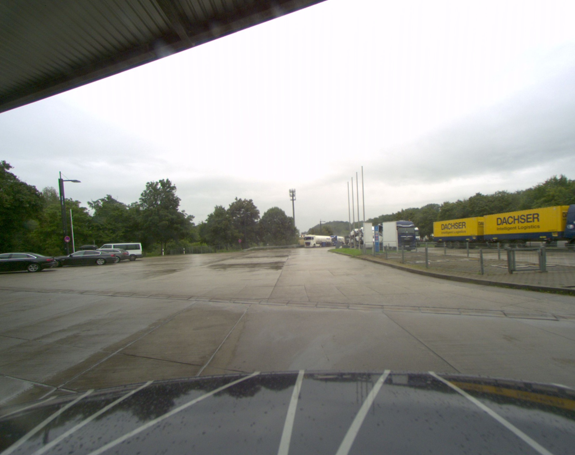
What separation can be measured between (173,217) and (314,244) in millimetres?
37482

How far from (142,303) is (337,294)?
19.2 ft

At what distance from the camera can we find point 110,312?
677cm

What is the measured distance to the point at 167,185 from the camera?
152 feet

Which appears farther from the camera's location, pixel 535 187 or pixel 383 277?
pixel 535 187

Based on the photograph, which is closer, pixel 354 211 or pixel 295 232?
pixel 354 211

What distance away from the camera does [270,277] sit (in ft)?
38.1

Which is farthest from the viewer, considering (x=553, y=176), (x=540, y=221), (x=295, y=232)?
(x=295, y=232)

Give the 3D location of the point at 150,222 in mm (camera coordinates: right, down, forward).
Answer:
(-21457, -710, 41577)

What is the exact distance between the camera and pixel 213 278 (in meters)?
12.0

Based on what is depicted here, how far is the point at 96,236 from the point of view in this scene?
38.6 meters

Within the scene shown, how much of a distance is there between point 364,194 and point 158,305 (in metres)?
25.6

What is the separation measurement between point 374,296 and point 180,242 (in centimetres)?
4924

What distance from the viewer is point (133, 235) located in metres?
43.5

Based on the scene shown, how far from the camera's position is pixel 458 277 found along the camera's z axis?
28.9ft

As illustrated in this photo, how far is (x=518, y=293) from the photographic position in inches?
259

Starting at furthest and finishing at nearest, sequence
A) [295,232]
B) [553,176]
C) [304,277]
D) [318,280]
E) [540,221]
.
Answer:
[295,232]
[553,176]
[540,221]
[304,277]
[318,280]

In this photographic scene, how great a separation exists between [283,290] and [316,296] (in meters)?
1.49

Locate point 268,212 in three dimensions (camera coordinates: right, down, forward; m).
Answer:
(-4.82, -3.76, 66.99)

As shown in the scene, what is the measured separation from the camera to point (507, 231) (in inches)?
994

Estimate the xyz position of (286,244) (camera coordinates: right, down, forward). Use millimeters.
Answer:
(13, 5018, 72445)

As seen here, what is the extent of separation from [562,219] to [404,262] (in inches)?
711

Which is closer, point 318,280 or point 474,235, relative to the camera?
point 318,280
